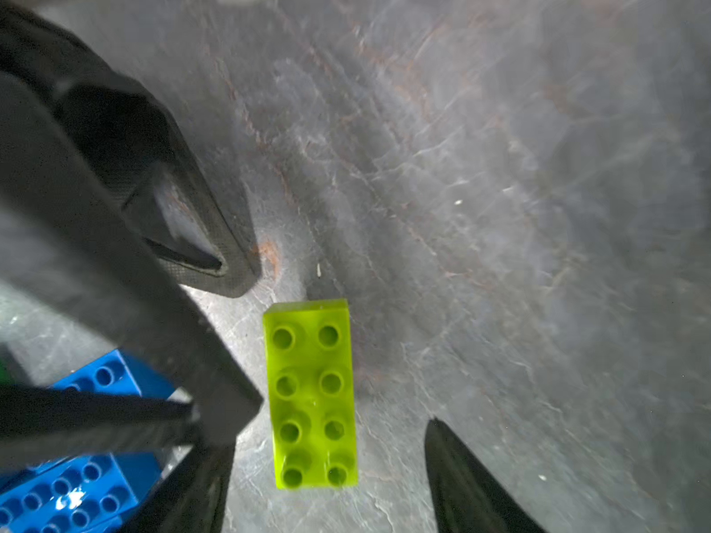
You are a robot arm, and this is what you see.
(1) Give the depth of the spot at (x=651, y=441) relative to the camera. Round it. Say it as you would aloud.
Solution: Six inches.
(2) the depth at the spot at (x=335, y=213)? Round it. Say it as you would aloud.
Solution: Six inches.
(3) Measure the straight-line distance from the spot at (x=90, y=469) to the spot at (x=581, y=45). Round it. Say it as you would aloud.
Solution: Eleven inches.
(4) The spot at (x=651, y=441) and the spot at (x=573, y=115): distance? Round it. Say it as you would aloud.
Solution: Six inches.
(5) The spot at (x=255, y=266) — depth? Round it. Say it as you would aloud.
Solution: Six inches.
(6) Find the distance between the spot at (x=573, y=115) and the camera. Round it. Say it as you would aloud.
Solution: Six inches.
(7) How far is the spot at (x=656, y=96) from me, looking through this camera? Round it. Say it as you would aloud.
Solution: Six inches.
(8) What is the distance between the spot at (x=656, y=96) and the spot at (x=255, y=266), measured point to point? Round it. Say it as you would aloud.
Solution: Eight inches.
